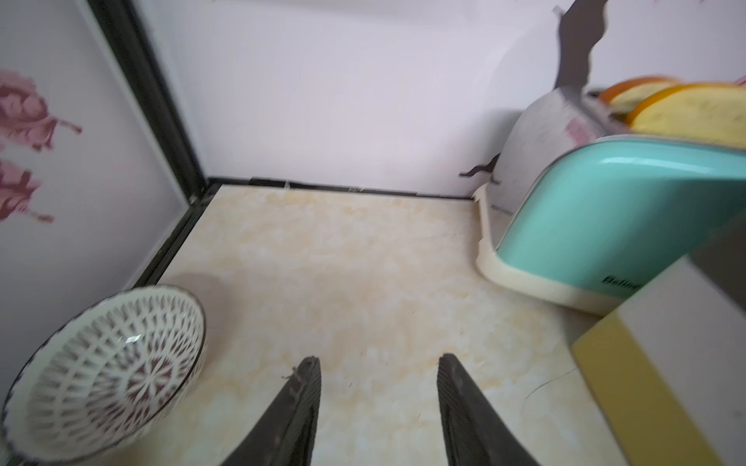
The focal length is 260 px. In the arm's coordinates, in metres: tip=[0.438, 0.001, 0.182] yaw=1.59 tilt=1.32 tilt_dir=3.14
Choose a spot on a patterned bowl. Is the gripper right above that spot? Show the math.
Patterned bowl: at (105, 362)
Where the gripper would land: (359, 461)
Error right in the image ≈ -0.215 m
Error up in the image ≈ 0.054 m
Image right, in the arm's axes = (cos(yaw), sin(yaw)) = (cos(1.59), sin(1.59)) = (-0.019, 1.000)
Image up, in the arm's axes = (-sin(yaw), cos(yaw)) = (-1.000, -0.019)
Move = error right × image right + error up × image up = -0.215 × (-0.019, 1.000) + 0.054 × (-1.000, -0.019) = (-0.050, -0.216) m
New position = tip + move = (0.438, 0.001) + (-0.050, -0.216) = (0.388, -0.215) m
Distance to move = √((-0.050)² + (-0.216)²) = 0.222 m
Lined up (within 0.02 m)? 0.222 ≥ 0.02, so no
